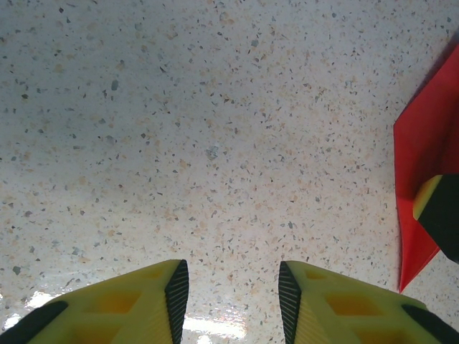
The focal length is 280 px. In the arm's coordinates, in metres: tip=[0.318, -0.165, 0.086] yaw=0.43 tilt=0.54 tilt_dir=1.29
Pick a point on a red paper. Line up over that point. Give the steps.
Red paper: at (426, 128)
Spot straight below the gripper: (186, 221)
Gap right in the image ≈ 0.191 m
Gap up in the image ≈ 0.060 m
Image right, in the arm's axes = (cos(yaw), sin(yaw)) = (cos(0.43), sin(0.43)) = (0.909, 0.417)
Image up, in the arm's axes = (-sin(yaw), cos(yaw)) = (-0.417, 0.909)
Move = gap right × image right + gap up × image up = 0.191 × (0.909, 0.417) + 0.060 × (-0.417, 0.909) = (0.149, 0.134) m
Goal = tip + move = (0.318, -0.165) + (0.149, 0.134) = (0.467, -0.031) m
Length of the move = √(0.149² + 0.134²) = 0.200 m
Lined up to begin with (within 0.02 m)? 0.200 ≥ 0.02, so no
